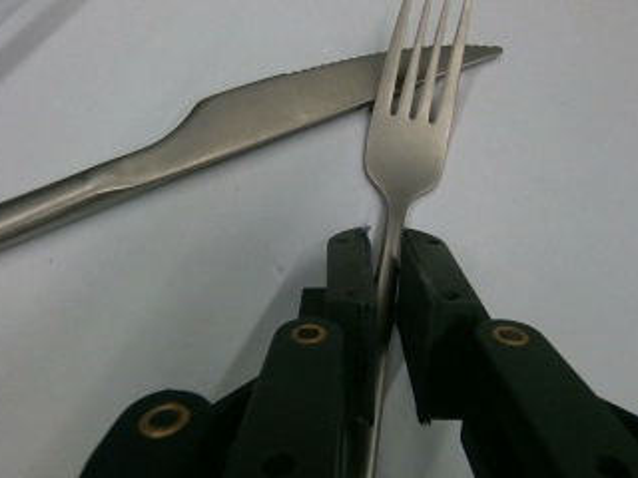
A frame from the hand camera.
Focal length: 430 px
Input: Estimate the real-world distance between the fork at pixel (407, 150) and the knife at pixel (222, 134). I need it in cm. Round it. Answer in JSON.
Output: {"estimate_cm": 5}
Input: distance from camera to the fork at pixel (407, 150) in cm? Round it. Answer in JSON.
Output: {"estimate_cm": 13}
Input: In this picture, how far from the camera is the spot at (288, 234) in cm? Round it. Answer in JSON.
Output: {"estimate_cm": 12}
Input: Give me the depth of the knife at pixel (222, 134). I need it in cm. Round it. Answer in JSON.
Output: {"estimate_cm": 13}
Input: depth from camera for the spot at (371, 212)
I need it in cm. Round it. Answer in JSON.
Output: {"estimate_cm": 12}
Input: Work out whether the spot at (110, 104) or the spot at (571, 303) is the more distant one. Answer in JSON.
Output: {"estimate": "spot at (110, 104)"}
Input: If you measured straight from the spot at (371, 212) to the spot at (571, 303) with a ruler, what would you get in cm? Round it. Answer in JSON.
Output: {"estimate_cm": 6}
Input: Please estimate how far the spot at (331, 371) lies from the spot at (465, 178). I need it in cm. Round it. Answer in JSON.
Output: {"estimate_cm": 9}
